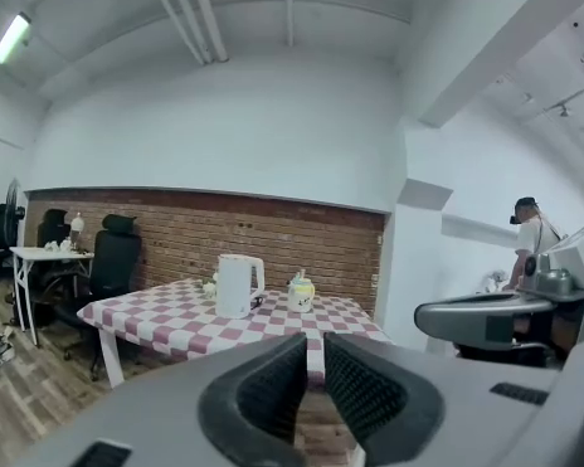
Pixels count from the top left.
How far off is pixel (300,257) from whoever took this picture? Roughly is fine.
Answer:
142 cm.
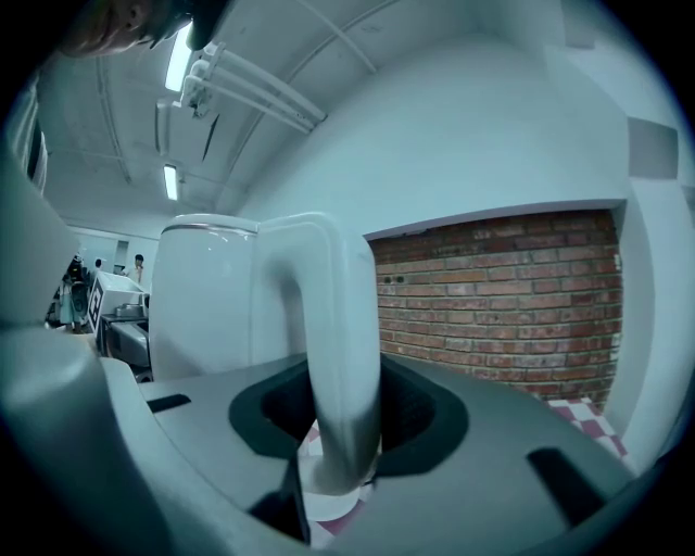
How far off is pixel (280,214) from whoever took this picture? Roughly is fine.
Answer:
146 cm.
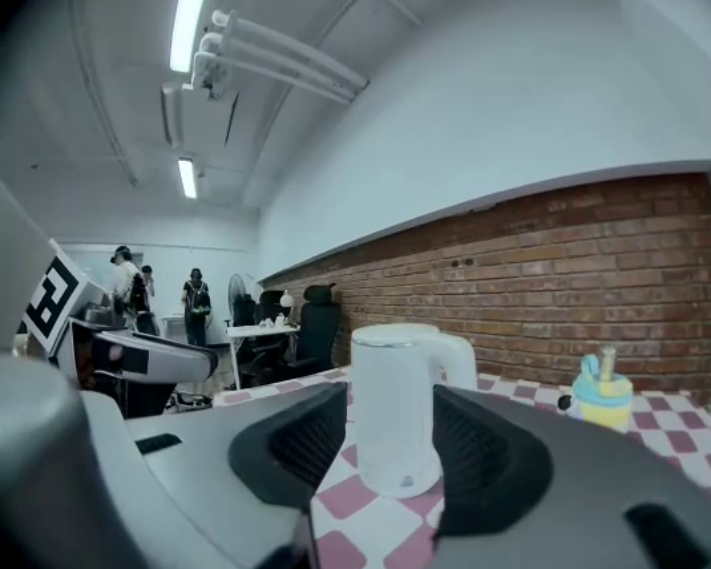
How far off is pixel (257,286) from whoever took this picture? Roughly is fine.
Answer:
434 cm.
